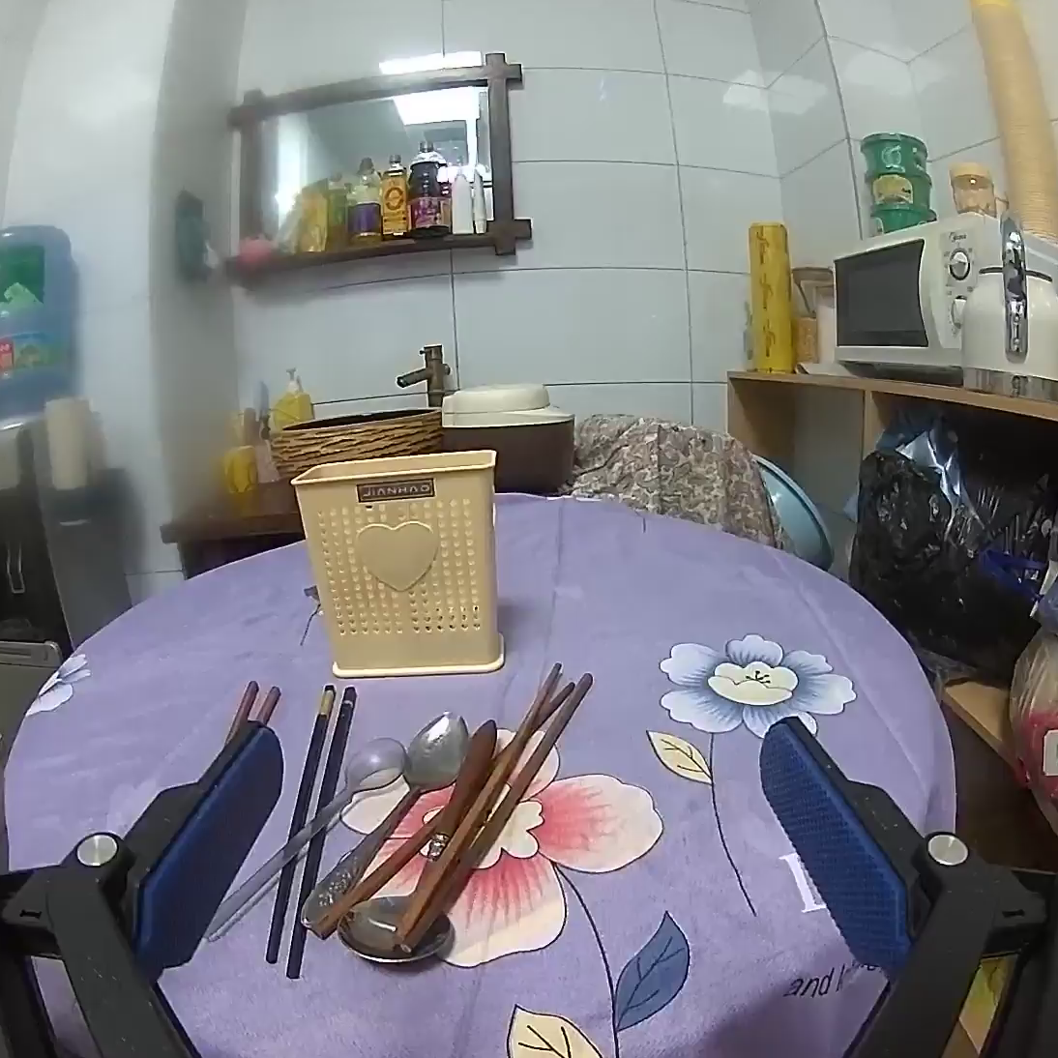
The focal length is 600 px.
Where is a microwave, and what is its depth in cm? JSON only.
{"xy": [902, 290], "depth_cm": 78.5}
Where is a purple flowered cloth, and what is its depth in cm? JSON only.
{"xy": [650, 988], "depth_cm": 18.1}
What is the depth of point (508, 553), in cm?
69.0
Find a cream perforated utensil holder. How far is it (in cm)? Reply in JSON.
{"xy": [402, 535], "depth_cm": 40.1}
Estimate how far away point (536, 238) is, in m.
1.328
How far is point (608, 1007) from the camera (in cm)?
17.4
